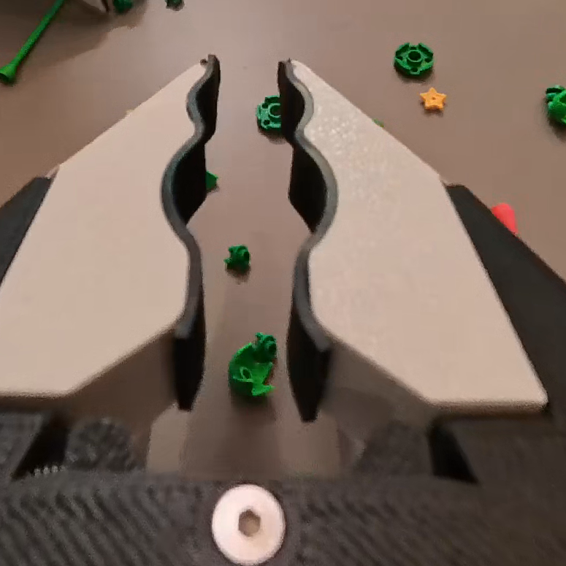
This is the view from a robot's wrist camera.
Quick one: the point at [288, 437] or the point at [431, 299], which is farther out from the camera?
The point at [288, 437]
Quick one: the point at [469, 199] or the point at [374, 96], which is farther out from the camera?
The point at [374, 96]
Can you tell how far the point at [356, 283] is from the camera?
3.2 inches
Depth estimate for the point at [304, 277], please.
3.2 inches
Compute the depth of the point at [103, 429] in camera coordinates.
2.6 inches
